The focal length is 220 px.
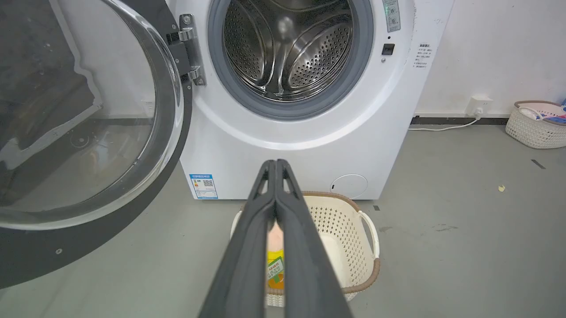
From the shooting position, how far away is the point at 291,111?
1.761 ft

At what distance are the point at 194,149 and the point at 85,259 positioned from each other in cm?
44.0

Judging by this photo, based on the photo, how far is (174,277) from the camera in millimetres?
543

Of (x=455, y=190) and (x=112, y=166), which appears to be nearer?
(x=112, y=166)

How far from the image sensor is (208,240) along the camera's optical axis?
62.3 cm

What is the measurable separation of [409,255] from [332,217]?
238mm

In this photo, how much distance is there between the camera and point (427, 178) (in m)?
0.82

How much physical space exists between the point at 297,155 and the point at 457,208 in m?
0.59

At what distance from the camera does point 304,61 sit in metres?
0.80

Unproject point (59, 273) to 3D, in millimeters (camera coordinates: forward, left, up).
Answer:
(545, 589, -323)

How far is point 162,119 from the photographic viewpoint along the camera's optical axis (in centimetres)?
36.3

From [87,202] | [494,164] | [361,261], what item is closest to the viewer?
[87,202]

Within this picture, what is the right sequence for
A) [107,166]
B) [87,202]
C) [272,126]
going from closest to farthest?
[87,202] → [107,166] → [272,126]

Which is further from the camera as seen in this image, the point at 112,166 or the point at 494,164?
the point at 494,164

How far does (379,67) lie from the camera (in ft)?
1.52

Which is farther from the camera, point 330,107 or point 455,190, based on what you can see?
point 455,190

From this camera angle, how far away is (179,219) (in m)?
0.69

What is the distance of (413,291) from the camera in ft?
1.67

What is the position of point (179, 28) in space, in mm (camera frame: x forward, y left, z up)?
(424, 199, 249)

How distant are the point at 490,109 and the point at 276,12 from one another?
1195mm

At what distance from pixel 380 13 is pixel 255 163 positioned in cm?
44.7

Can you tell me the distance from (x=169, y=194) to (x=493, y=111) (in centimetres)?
160.0

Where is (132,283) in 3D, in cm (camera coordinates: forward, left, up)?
(53.1, 37.2, -33.0)
